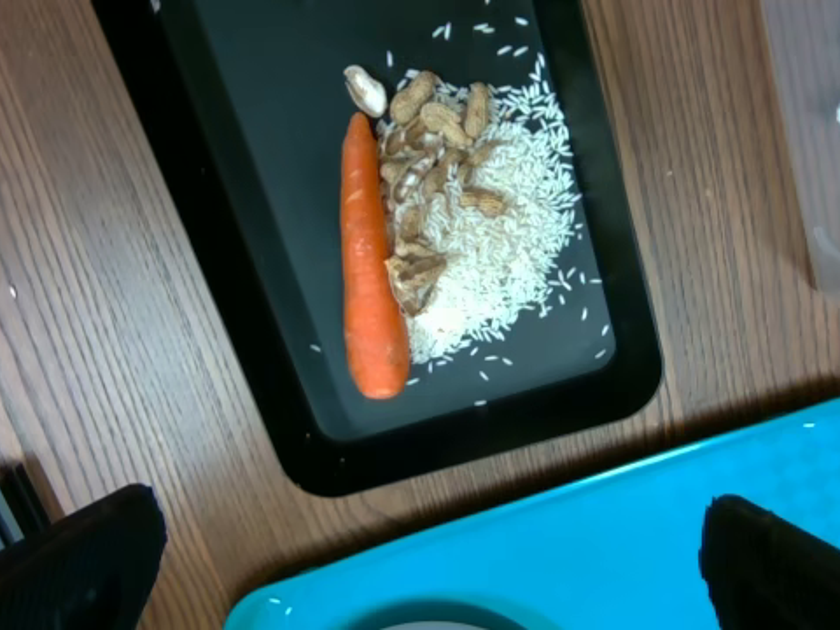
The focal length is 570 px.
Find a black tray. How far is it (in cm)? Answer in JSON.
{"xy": [231, 63], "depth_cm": 26.7}
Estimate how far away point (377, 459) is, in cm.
30.0
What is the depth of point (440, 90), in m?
0.264
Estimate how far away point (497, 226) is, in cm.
27.1
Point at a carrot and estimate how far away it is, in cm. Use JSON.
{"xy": [375, 333], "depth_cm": 26.8}
